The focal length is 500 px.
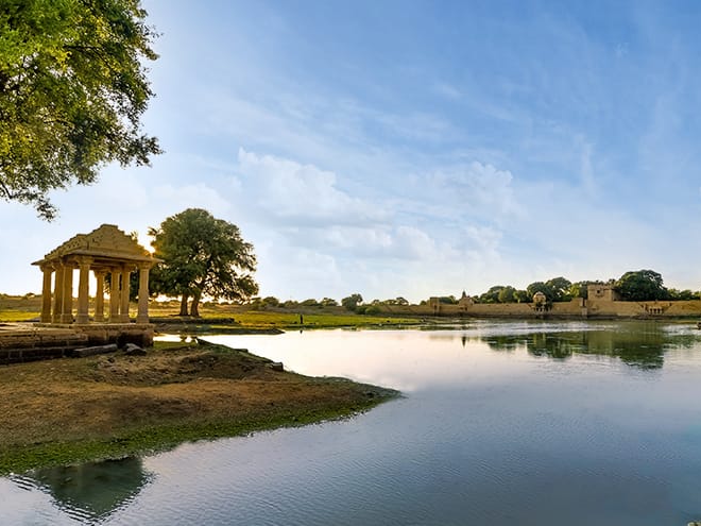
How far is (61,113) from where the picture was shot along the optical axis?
13.3 meters

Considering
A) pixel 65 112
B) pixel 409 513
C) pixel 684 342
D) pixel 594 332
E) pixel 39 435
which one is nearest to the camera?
pixel 409 513

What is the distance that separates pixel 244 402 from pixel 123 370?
413 cm

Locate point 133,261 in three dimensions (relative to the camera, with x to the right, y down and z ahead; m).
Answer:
(-8.59, -0.03, 20.88)

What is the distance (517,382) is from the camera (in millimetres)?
15421

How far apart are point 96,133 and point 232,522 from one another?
1302 centimetres

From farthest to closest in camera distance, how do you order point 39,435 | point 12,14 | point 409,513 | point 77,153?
point 77,153, point 12,14, point 39,435, point 409,513

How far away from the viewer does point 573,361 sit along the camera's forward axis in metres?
21.1

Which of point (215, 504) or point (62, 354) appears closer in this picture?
point (215, 504)

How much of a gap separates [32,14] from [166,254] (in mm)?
38830

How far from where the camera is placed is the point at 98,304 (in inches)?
925

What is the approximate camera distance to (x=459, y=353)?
24.7 meters

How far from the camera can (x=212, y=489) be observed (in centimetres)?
653

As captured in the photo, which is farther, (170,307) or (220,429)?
(170,307)

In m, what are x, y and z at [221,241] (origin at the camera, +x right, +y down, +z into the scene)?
(-12.20, -2.02, 49.31)

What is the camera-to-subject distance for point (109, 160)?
1645cm

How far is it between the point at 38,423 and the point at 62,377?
381 cm

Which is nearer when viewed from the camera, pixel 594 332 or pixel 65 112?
pixel 65 112

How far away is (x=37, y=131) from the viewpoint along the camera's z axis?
487 inches

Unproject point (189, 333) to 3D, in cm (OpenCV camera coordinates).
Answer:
(-1018, 452, 3312)

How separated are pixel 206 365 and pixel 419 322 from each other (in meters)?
50.5

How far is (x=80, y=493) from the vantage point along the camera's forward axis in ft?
21.0

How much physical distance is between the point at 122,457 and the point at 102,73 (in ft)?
33.9
